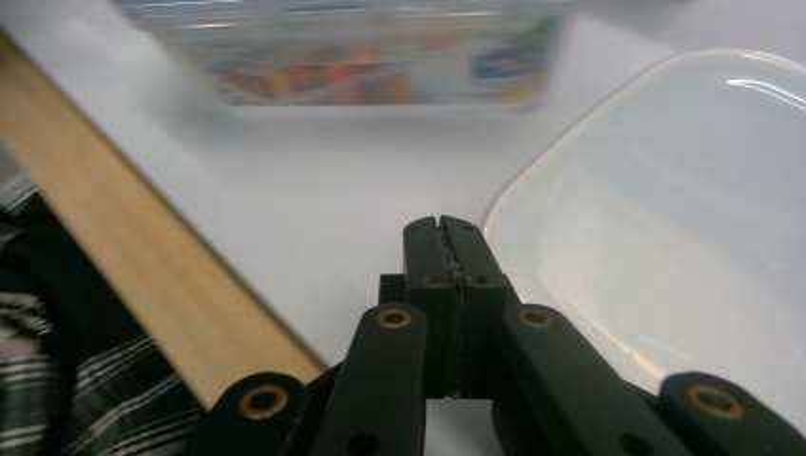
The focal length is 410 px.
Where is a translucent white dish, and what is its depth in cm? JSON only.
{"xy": [645, 227], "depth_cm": 16.7}
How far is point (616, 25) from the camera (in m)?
0.218
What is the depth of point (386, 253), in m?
0.178
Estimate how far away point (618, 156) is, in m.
0.183
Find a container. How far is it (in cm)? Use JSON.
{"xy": [301, 52], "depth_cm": 17.6}
